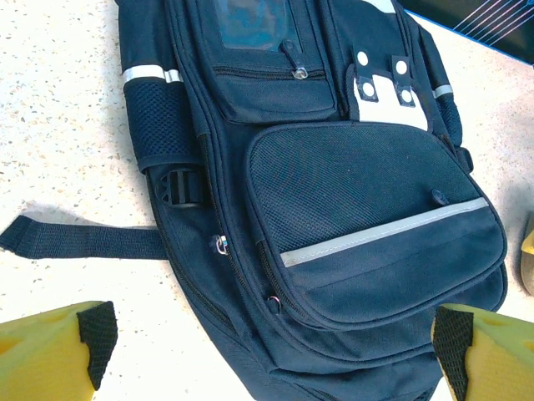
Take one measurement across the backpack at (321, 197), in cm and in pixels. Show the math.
Physical size ≈ 36.6 cm
Endpoints: (124, 79), (499, 305)
Size in pixels = sqrt((499 - 124)^2 + (305 - 79)^2) = 438 px
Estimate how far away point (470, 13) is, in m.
0.575
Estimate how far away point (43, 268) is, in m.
0.234
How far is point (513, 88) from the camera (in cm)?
62.2
